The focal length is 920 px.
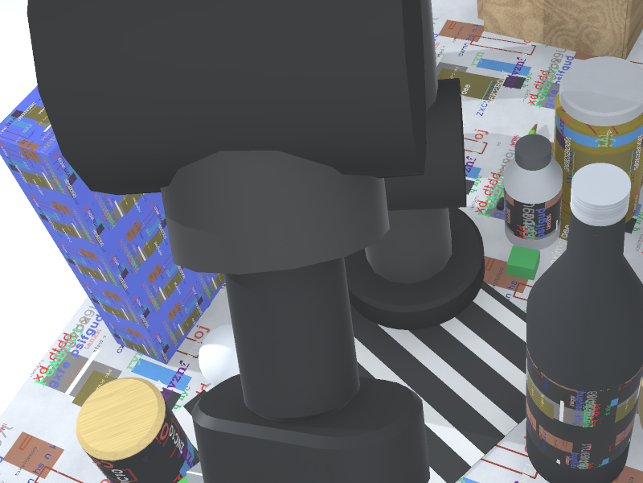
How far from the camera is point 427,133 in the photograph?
667mm

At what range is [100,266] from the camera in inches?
28.60

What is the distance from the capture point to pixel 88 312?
880 mm

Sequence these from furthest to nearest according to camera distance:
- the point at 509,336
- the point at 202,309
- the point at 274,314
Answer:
the point at 202,309, the point at 509,336, the point at 274,314

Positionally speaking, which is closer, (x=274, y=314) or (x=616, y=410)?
(x=274, y=314)

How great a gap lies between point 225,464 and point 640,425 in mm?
481

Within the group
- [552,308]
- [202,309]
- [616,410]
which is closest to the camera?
[552,308]

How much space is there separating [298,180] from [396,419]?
0.298 ft

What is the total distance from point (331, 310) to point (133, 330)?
20.43 inches

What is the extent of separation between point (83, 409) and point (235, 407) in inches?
14.16

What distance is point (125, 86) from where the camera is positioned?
10.45 inches

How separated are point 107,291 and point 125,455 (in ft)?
0.551

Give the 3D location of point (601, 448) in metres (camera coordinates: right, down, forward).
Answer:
(0.193, 0.143, 0.638)

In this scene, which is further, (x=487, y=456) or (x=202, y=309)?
(x=202, y=309)

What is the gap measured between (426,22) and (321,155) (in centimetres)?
38.4

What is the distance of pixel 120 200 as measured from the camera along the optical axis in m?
0.702

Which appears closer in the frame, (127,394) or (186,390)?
(127,394)

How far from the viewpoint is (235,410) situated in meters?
0.336

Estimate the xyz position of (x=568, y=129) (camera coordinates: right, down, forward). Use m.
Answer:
(0.202, -0.092, 0.756)

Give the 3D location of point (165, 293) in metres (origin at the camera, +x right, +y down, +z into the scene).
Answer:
(-0.134, 0.044, 0.791)

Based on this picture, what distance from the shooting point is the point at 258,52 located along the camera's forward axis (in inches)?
10.12

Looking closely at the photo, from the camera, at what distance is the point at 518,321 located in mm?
792

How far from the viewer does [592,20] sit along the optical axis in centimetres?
95.2
